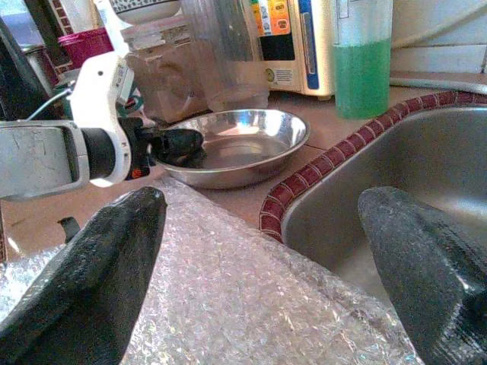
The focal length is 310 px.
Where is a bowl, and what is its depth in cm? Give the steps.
Position in the image: (134, 11)
Endpoints: (115, 12), (176, 12)
Apparent size = 176 - 115 = 61 px
Real size: about 8.5 cm
Distance = focal length * real size / apparent size = 310 * 8.5 / 61 = 43.2 cm
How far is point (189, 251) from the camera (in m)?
0.193
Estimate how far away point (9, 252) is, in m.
0.271
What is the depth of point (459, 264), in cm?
5.9
